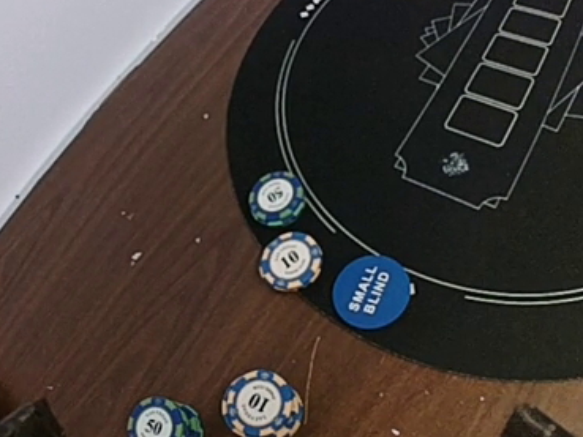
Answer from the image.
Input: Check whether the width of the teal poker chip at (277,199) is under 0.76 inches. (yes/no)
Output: no
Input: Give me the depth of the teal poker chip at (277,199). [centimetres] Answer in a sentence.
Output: The range from the camera to the teal poker chip at (277,199) is 37.3 centimetres.
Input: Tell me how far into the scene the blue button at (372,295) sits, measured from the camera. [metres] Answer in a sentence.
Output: The blue button at (372,295) has a depth from the camera of 0.315 metres.
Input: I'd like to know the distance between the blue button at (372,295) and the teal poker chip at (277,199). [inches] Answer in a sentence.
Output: The estimated distance from the teal poker chip at (277,199) to the blue button at (372,295) is 3.9 inches.
